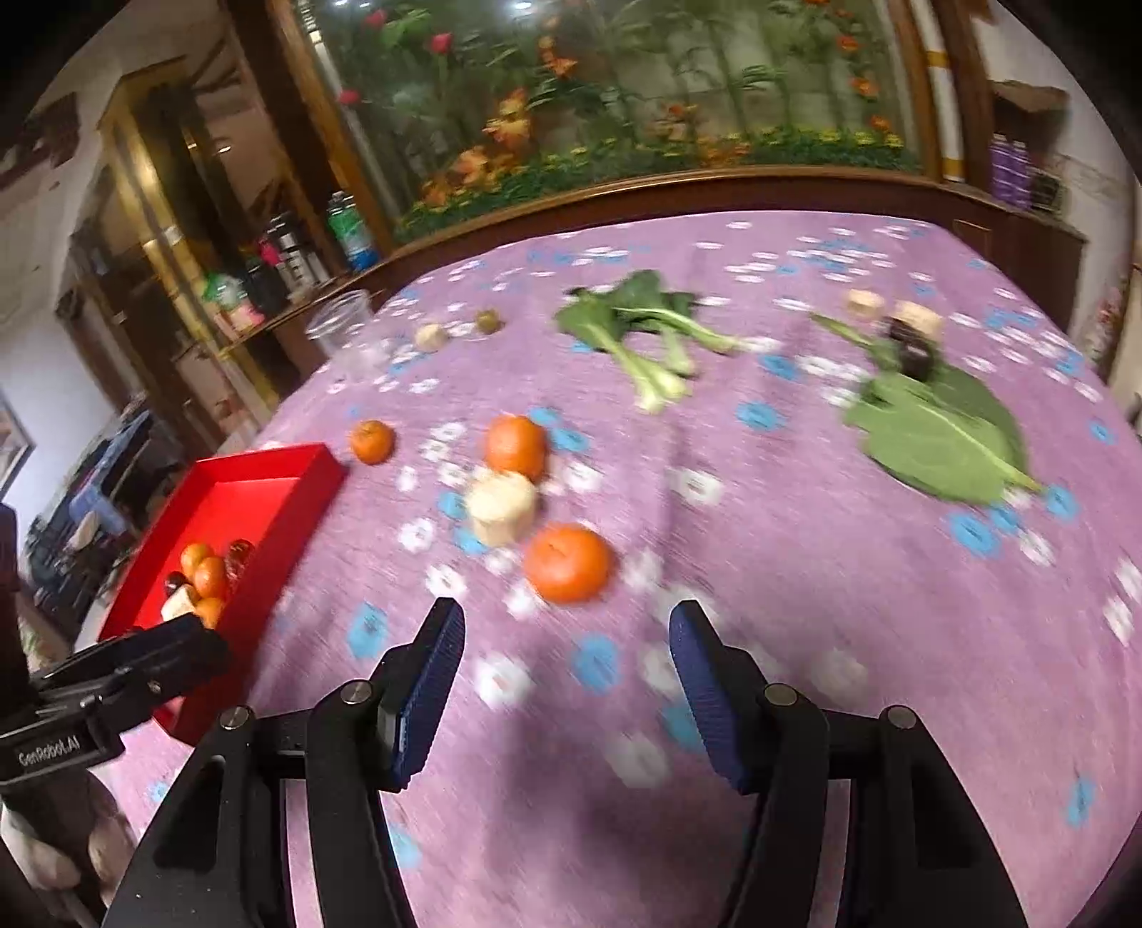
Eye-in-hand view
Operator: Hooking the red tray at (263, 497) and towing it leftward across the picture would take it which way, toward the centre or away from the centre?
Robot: away from the centre
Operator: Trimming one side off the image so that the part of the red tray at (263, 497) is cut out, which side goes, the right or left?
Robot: left
